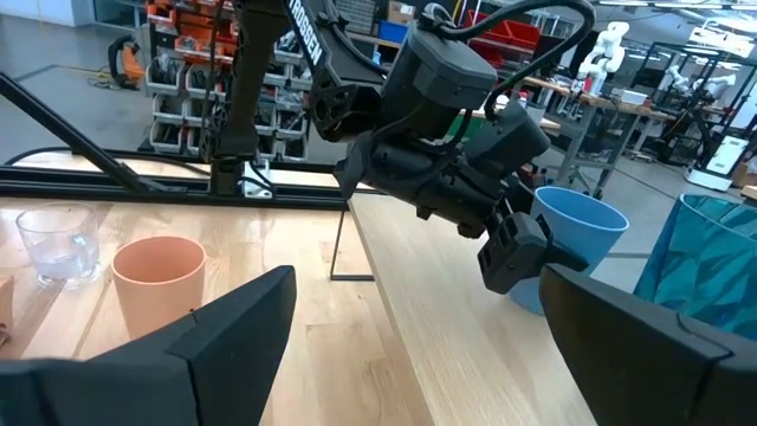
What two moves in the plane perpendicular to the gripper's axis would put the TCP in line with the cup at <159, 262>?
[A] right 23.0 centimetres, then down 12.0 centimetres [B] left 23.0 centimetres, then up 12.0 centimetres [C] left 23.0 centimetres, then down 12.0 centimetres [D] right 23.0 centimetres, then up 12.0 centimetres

C

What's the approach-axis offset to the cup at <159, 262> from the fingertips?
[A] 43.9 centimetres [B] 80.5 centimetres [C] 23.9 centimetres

C

